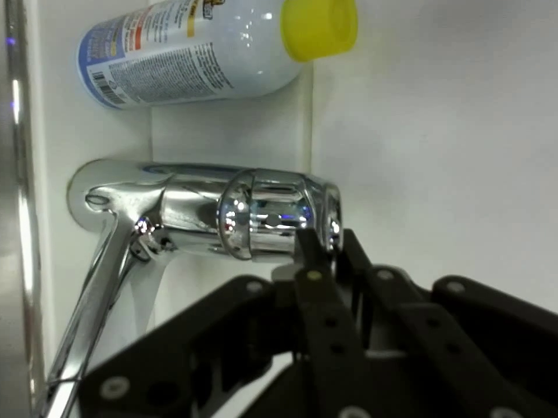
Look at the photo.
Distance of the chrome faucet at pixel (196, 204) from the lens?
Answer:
25.0 cm
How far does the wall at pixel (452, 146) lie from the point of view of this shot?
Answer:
26.0 cm
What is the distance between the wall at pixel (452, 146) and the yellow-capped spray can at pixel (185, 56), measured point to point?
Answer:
16.6 cm
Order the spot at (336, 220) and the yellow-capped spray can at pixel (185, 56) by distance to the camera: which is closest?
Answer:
the spot at (336, 220)
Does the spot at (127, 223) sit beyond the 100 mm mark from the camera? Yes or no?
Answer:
yes
